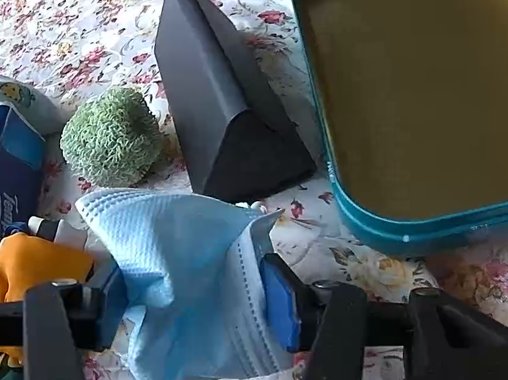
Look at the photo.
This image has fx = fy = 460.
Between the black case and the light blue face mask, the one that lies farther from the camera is the black case.
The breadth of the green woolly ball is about 2.2 inches.
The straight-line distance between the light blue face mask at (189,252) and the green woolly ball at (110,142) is 5.0 inches.
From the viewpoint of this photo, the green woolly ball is 9.7 inches away.
